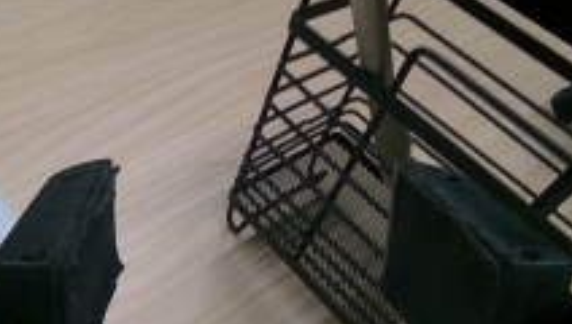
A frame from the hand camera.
<question>What is the distance between the camera and pixel <433, 193>? Round it.</question>
<answer>Approximately 9 centimeters</answer>
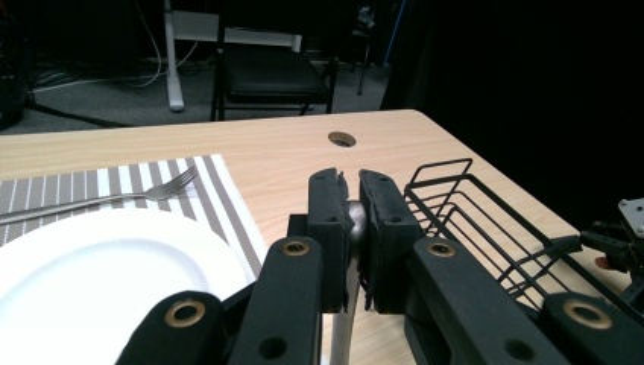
<question>What is the distance between the camera and pixel <161, 130>? Round it.</question>
<answer>Approximately 49 centimeters</answer>
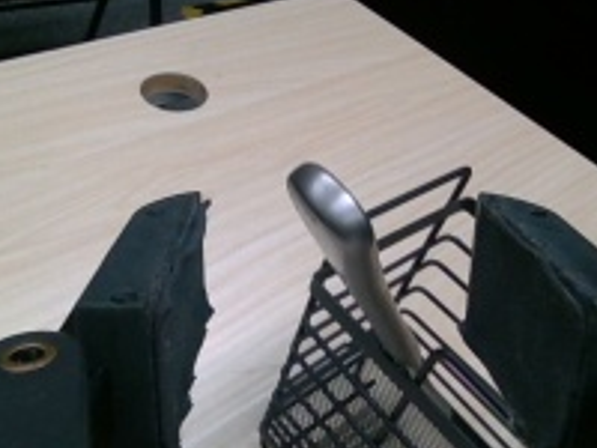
<question>What is the distance between the camera and pixel <305, 270>? Round it.</question>
<answer>Approximately 38 centimeters</answer>
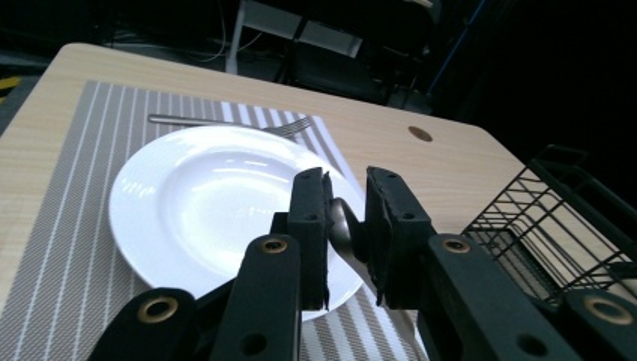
<question>What is the distance between the camera and pixel <340, 45>? Round it.</question>
<answer>Approximately 207 centimeters</answer>
